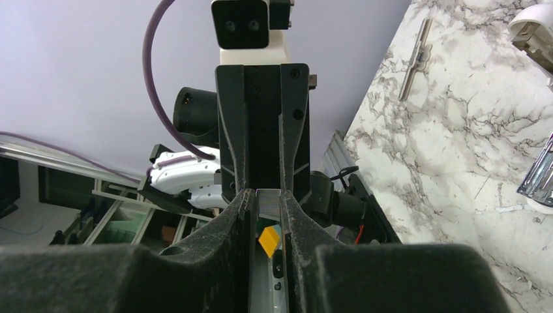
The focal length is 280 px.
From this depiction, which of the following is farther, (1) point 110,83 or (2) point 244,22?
(1) point 110,83

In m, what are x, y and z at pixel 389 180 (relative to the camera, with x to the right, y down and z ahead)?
(0.192, 0.038, 0.487)

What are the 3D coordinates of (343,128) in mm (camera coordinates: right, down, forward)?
(176, -79, 765)

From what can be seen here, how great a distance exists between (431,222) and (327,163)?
407 millimetres

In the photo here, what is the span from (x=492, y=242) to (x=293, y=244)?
1.028ft

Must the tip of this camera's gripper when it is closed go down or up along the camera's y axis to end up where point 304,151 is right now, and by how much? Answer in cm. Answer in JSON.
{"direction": "up", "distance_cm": 2.4}

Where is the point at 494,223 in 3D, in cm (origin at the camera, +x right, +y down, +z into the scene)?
(22.7, 6.9, 29.4)

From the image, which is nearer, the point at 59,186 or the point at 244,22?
the point at 244,22

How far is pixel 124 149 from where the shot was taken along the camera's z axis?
2.447 feet

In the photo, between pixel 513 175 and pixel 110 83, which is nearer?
pixel 513 175

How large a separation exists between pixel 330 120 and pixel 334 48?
180 millimetres

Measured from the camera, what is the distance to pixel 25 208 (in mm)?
2864

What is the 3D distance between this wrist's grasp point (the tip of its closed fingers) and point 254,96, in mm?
93

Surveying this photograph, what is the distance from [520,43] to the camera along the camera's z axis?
20.9 centimetres

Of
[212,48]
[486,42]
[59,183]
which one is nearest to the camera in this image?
[486,42]

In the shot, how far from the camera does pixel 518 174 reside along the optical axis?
0.284 meters

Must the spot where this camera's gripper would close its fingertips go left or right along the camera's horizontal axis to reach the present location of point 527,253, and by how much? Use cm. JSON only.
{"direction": "right", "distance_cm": 23.5}

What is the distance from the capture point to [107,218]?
113.23 inches

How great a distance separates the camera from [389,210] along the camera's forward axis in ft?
1.529

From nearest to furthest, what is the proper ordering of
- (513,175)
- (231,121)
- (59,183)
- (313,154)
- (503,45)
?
(231,121)
(513,175)
(503,45)
(313,154)
(59,183)

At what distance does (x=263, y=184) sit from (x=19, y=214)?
3682 mm

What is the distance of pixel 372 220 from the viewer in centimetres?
49.3

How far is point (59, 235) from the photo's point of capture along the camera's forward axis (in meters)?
2.728

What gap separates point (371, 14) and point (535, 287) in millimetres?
583

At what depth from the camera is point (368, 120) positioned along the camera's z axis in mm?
615

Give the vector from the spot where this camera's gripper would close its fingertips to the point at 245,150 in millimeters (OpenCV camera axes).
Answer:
(-16, -24, 37)

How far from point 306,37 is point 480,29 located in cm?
35.6
